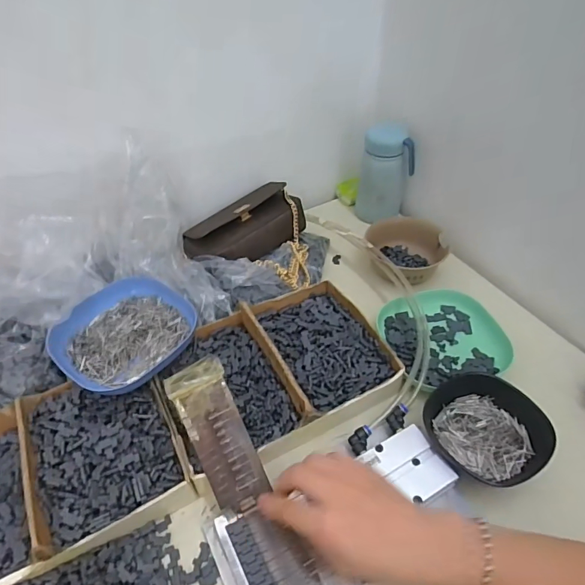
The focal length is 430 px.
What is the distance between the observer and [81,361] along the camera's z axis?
464mm

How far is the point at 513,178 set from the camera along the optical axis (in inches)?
21.34

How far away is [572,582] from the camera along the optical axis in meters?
0.296

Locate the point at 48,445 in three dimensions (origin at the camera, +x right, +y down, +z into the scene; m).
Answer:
(-0.231, 0.145, 0.410)

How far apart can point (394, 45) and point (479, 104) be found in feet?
0.685

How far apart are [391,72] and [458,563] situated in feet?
2.321

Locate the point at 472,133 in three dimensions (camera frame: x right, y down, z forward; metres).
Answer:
(0.252, -0.224, 0.608)

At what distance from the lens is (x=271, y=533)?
0.373 m

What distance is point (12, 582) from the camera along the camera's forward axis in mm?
340

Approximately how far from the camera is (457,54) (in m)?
0.620

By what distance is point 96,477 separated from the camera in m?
0.390

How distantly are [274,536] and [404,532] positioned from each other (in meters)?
0.124

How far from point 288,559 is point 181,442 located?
0.138m

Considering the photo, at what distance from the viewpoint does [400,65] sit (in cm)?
71.1

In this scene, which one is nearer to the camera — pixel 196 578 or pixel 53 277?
pixel 196 578

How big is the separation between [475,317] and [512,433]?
157 millimetres

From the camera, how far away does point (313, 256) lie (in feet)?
2.003

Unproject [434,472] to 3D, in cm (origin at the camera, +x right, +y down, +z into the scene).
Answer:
(12.9, 16.3, 39.3)

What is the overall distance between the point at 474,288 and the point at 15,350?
0.564 metres

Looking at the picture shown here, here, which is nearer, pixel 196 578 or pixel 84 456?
pixel 196 578

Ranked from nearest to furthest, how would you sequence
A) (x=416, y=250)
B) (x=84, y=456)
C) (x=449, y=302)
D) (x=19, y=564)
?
1. (x=19, y=564)
2. (x=84, y=456)
3. (x=449, y=302)
4. (x=416, y=250)

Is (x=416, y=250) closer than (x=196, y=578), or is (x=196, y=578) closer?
(x=196, y=578)

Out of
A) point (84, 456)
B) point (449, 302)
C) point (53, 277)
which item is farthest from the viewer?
point (449, 302)
